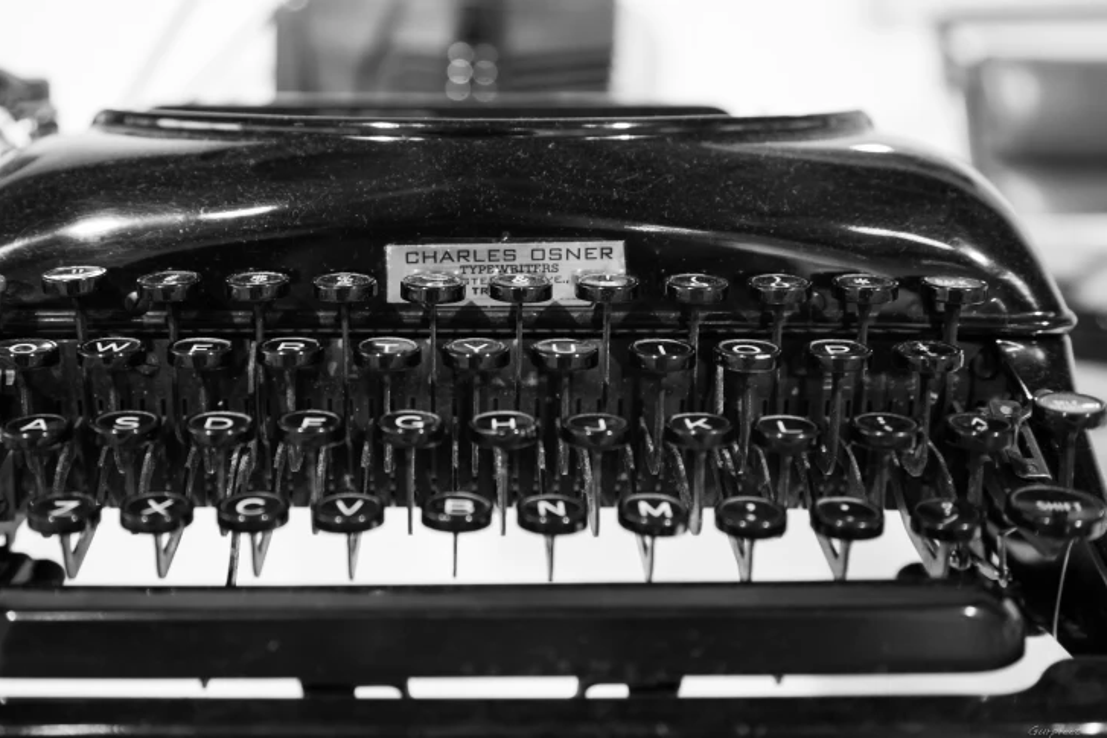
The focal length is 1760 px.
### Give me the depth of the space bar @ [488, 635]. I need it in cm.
34.2 cm

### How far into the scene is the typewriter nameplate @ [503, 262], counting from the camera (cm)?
39.5 cm

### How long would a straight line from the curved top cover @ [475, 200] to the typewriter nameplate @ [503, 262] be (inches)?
0.6 in

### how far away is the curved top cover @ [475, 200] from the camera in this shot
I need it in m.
0.396 m

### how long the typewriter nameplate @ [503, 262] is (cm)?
5.3 cm

